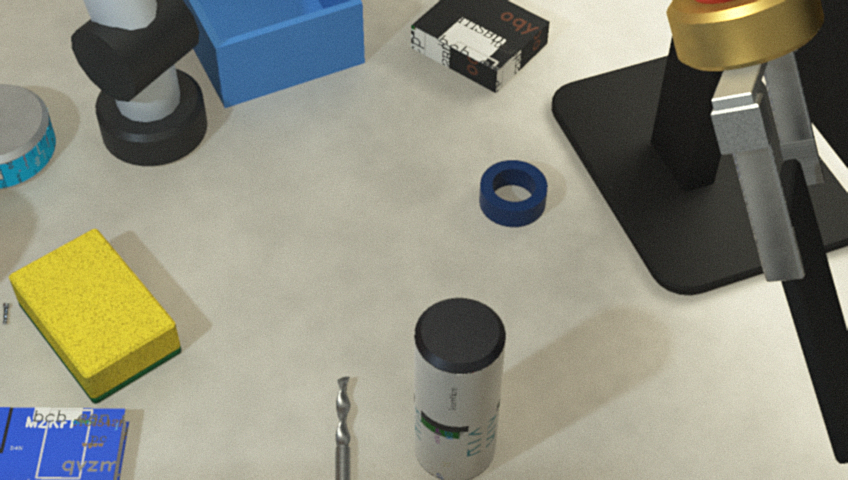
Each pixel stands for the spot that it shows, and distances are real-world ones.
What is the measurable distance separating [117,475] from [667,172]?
1.497ft

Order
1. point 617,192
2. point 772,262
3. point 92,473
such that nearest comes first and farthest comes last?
point 772,262
point 92,473
point 617,192

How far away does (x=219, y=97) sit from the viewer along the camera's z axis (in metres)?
1.079

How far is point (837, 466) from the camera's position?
34.53 inches

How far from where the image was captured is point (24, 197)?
101.5cm

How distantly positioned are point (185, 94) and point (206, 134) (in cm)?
3.8

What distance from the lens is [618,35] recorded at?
112.9 cm

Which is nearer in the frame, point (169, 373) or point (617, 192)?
point (169, 373)

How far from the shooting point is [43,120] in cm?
101.8

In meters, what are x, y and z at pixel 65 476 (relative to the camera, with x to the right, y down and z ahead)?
(-0.225, 0.148, 0.850)

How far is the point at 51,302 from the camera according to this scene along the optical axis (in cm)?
91.2

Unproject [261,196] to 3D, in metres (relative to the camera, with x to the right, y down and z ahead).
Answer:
(-0.122, -0.033, 1.017)

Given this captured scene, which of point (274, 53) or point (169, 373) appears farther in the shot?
point (274, 53)

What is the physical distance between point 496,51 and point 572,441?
34.3cm

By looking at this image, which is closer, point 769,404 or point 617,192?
point 769,404

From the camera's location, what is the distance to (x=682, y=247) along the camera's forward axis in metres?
0.976

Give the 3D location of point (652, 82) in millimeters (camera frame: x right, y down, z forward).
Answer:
(182, -126, 1081)

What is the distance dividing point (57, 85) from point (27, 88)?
2.4 cm

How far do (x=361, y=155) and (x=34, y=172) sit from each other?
24.6 cm

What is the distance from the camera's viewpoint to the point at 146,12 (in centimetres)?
95.2

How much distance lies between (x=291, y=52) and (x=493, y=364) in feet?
1.277

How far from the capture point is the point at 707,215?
995mm

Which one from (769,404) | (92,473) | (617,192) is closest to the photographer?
(92,473)
